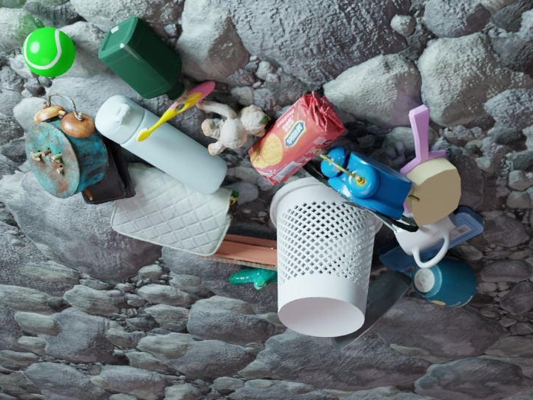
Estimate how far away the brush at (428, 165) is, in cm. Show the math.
Opposite edges: (419, 105), (436, 221)
Actual span across the line of sight ≈ 17.4 cm
Span in pixels = √((436 - 419)² + (221 - 105)²) = 117 px
Focal length ≈ 680 px
Distance = focal length · actual span / span in pixels = 680 · 17.4 / 117 = 101.1 cm
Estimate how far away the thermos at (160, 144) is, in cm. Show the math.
Opposite edges: (100, 107), (222, 183)
Actual span across the line of sight ≈ 21.6 cm
Span in pixels = √((222 - 100)² + (183 - 107)²) = 144 px
Distance = focal length · actual span / span in pixels = 680 · 21.6 / 144 = 102.0 cm
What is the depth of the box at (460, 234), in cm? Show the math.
Opposite edges: (382, 264), (480, 215)
Actual span across the line of sight ≈ 19.3 cm
Span in pixels = √((480 - 382)² + (264 - 215)²) = 110 px
Distance = focal length · actual span / span in pixels = 680 · 19.3 / 110 = 119.3 cm
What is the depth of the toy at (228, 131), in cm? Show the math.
Opposite edges: (201, 124), (266, 124)
Actual span across the line of sight ≈ 9.4 cm
Span in pixels = 266 - 201 = 65 px
Distance = focal length · actual span / span in pixels = 680 · 9.4 / 65 = 98.3 cm
